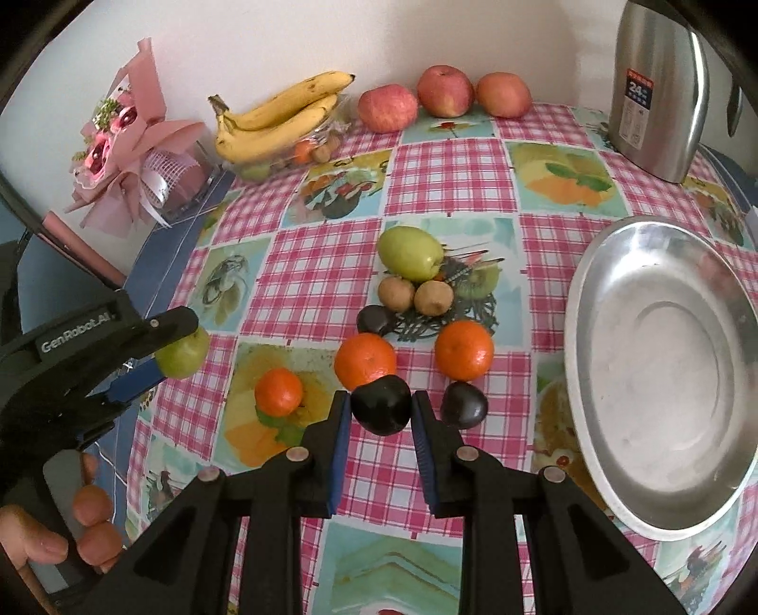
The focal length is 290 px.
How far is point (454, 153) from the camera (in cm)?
26.6
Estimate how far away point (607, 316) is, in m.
0.159
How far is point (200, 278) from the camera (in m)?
0.320
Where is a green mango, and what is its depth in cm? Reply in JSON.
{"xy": [410, 253], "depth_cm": 19.3}
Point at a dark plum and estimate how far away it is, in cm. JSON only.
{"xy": [382, 408], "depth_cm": 11.5}
